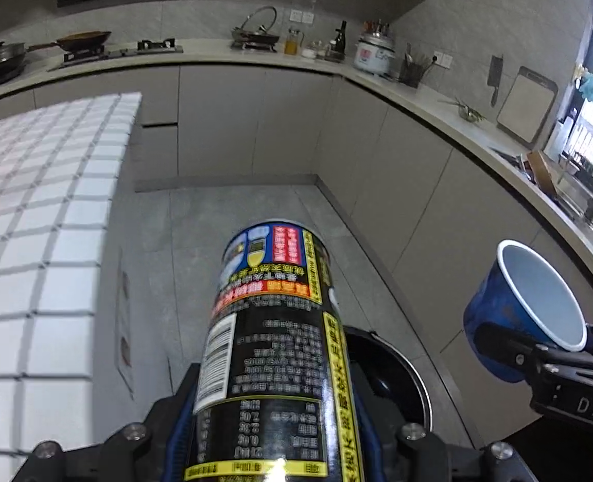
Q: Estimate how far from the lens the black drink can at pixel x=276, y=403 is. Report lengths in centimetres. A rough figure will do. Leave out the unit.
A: 7
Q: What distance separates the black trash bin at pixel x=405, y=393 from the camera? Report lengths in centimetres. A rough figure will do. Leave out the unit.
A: 37
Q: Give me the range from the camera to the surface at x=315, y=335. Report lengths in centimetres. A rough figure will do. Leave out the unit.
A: 9
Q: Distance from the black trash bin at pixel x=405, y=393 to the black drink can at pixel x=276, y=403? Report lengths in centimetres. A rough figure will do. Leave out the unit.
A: 37
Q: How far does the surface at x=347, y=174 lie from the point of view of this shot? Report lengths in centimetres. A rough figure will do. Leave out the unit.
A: 168
